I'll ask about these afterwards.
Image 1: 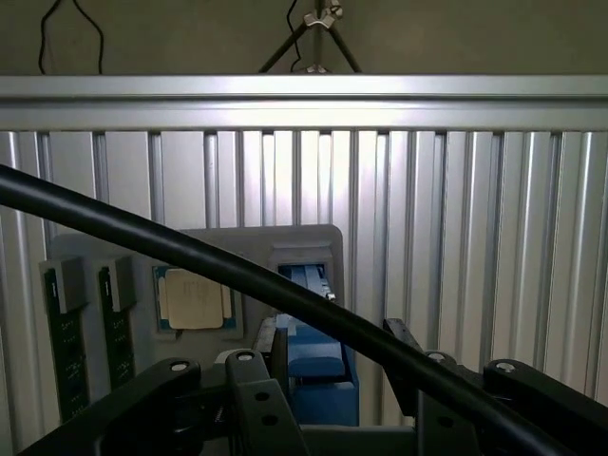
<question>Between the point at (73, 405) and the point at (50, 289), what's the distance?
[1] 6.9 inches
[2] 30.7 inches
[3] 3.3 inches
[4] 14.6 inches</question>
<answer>[3] 3.3 inches</answer>
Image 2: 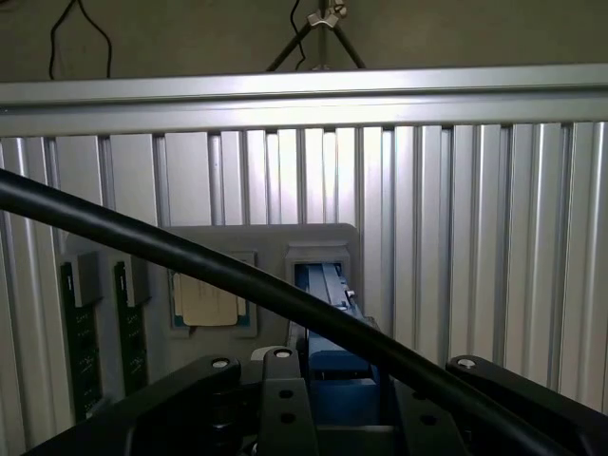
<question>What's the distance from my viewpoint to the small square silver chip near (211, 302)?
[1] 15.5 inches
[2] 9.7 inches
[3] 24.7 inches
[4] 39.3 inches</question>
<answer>[2] 9.7 inches</answer>
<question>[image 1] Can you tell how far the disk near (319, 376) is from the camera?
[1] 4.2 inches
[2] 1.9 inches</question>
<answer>[1] 4.2 inches</answer>
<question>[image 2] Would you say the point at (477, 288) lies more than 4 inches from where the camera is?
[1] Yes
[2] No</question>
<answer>[1] Yes</answer>
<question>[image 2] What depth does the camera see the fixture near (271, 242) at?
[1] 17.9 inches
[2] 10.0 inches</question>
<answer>[2] 10.0 inches</answer>
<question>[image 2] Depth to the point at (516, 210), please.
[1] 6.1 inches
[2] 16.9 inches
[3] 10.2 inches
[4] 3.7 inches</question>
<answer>[3] 10.2 inches</answer>
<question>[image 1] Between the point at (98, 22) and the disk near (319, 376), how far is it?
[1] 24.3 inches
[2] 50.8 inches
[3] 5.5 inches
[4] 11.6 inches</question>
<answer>[2] 50.8 inches</answer>
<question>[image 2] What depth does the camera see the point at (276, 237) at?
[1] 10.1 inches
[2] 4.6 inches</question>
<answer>[1] 10.1 inches</answer>
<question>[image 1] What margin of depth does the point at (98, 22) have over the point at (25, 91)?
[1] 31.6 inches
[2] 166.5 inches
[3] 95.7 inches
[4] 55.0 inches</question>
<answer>[1] 31.6 inches</answer>
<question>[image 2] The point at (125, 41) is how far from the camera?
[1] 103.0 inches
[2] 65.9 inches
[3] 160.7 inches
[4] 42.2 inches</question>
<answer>[4] 42.2 inches</answer>
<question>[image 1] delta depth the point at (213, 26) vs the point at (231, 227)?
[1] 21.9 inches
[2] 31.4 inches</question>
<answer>[2] 31.4 inches</answer>
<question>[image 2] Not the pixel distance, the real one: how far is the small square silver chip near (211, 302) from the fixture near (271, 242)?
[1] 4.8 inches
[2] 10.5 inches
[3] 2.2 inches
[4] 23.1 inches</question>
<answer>[3] 2.2 inches</answer>
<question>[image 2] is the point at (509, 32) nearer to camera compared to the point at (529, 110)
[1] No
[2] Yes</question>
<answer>[1] No</answer>
